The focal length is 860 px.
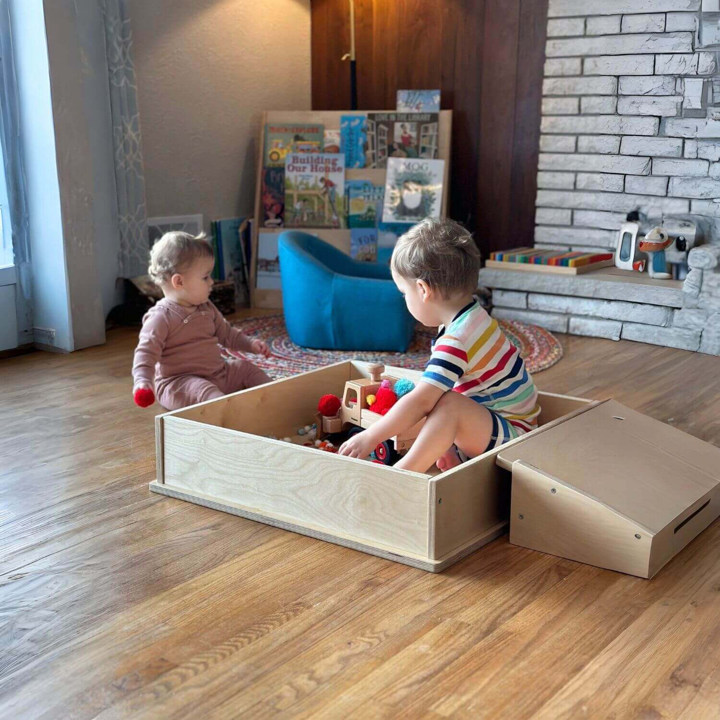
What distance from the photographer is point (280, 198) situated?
4.54 m

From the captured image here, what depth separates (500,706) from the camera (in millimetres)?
1231

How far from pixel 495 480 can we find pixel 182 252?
3.92 ft

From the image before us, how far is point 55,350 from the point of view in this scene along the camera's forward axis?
3545 millimetres

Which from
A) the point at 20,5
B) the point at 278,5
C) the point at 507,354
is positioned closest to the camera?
the point at 507,354

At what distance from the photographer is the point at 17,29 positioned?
10.7ft

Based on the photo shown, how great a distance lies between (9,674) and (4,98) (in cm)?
266

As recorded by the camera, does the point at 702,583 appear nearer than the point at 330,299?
Yes

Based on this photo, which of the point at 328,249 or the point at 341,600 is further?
the point at 328,249

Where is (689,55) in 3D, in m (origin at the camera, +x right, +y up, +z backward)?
(1.51, 1.39, -3.92)

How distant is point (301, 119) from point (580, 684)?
375 centimetres

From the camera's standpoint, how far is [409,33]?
4664mm

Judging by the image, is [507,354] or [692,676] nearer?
[692,676]

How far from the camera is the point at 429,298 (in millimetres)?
1934

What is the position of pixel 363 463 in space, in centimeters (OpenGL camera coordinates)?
(1, -21, -169)

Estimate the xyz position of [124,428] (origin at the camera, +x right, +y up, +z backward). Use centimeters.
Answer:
(-70, -20, -254)

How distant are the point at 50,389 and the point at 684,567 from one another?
2176 mm

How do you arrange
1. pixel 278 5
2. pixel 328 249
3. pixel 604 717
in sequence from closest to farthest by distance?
pixel 604 717 → pixel 328 249 → pixel 278 5

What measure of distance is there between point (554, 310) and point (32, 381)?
2.32 m

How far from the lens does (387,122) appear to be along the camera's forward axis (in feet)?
14.6

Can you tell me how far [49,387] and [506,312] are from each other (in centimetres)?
220

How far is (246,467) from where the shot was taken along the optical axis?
6.17ft

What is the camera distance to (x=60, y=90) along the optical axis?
3293 millimetres
